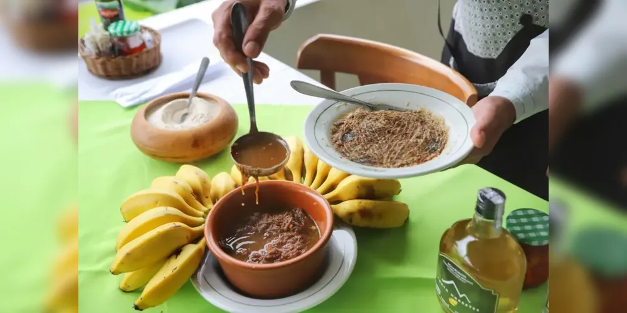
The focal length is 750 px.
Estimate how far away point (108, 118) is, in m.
1.293
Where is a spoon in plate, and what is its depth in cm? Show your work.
Position in the image: (338, 96)
Edges: (289, 84), (407, 110)
Size in pixels = √((407 - 289)² + (110 - 84)²) = 121 px
Real size ≈ 17.2 cm
Depth = focal length · real size / size in pixels = 750 · 17.2 / 121 = 106.6 cm
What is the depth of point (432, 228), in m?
1.012
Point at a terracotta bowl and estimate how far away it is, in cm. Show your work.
Position in the image: (275, 271)
Edges: (260, 298), (280, 180)
Size in pixels = √((280 - 260)² + (298 - 180)²) = 120 px
Real size ≈ 14.5 cm
Depth = focal length · real size / size in pixels = 750 · 14.5 / 120 = 90.6 cm
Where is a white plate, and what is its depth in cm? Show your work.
Position in the image: (397, 99)
Edges: (305, 129), (474, 123)
Size in pixels = √((474 - 305)² + (129 - 123)²) = 169 px
Real size ≈ 23.4 cm
Depth = focal length · real size / size in pixels = 750 · 23.4 / 169 = 103.8 cm
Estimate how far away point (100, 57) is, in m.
1.382
